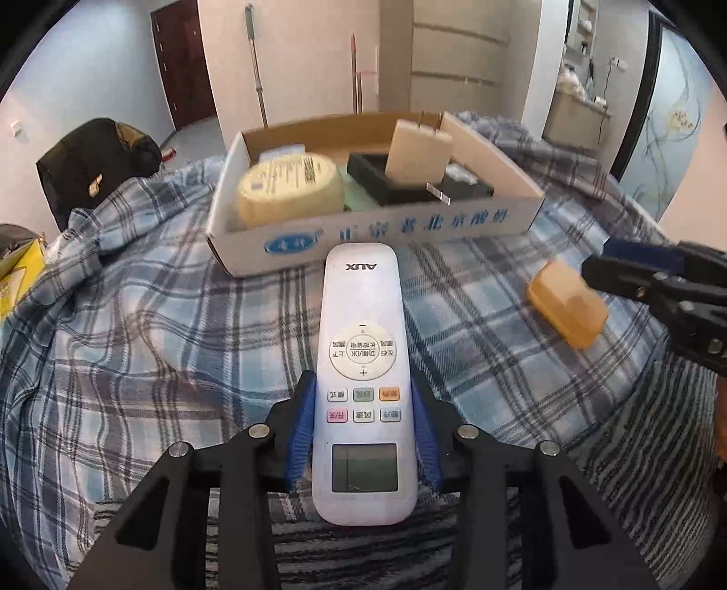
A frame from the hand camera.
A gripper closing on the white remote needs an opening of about four centimetres.
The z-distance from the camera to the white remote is ten centimetres.
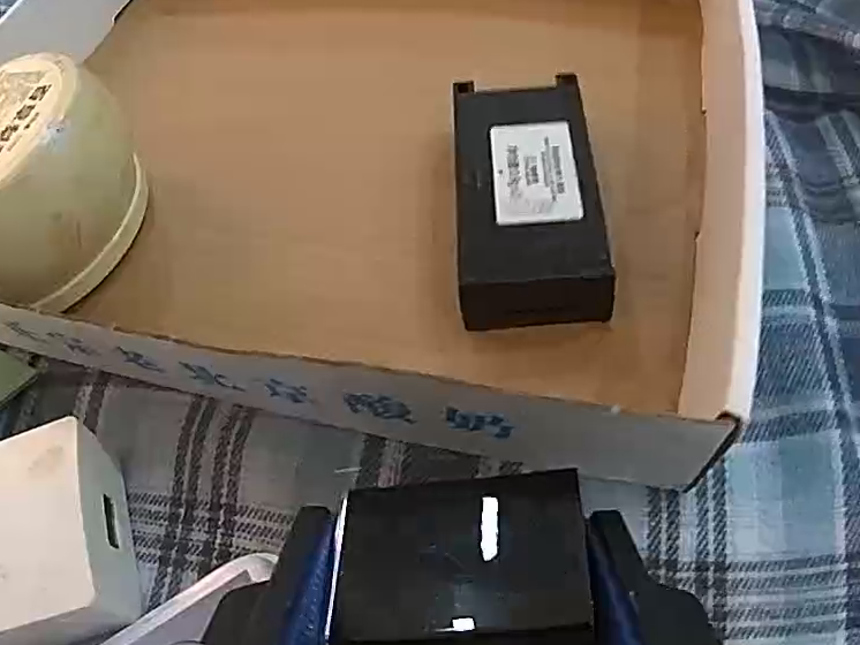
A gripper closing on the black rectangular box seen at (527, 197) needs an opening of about three centimetres.
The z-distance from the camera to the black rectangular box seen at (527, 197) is sixteen centimetres.
